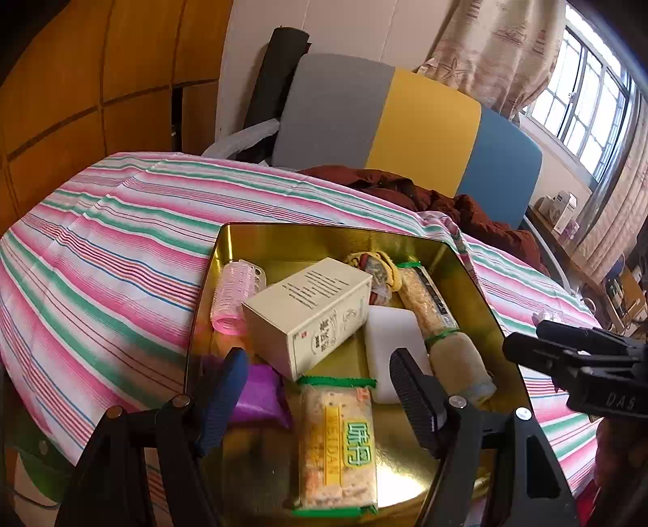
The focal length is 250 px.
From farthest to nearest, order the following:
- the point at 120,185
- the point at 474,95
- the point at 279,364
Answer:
1. the point at 474,95
2. the point at 120,185
3. the point at 279,364

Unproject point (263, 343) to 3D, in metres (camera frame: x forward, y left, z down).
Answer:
(0.180, 0.041, 0.045)

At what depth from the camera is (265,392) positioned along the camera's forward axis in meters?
0.159

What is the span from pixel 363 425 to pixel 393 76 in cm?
106.4

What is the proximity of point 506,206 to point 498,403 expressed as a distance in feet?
3.290

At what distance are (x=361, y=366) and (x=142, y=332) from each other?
210 millimetres

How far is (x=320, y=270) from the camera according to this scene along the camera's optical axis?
0.215 metres

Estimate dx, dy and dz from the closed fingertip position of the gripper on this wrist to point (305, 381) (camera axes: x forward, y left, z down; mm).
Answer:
(49, 10, 40)

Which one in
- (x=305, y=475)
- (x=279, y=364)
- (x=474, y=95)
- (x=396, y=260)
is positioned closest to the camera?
(x=305, y=475)

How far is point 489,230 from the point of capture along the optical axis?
0.579 meters

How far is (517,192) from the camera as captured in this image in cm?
77.1

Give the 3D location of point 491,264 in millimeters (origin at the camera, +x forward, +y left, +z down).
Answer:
(405, -341, -38)

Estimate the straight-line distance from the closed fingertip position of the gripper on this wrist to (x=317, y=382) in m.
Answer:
0.063

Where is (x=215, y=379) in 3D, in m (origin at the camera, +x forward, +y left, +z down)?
(0.085, 0.039, 0.037)

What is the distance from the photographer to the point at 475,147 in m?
0.732

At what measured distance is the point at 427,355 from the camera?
210 millimetres

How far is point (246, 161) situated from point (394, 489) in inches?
48.31

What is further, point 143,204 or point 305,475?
point 143,204

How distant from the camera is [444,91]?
2.154ft

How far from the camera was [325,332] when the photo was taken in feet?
0.601

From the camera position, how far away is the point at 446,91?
655 mm

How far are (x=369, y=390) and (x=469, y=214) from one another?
2.415 feet

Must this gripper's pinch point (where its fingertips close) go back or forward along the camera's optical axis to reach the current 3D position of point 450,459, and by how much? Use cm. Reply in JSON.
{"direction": "back", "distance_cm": 8.3}

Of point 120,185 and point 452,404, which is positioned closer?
point 452,404

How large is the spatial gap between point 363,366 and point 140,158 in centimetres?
67.2

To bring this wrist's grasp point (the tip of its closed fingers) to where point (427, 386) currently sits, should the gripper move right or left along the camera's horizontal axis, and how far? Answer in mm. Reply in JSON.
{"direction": "right", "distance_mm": 41}

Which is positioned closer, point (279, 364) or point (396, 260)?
point (279, 364)
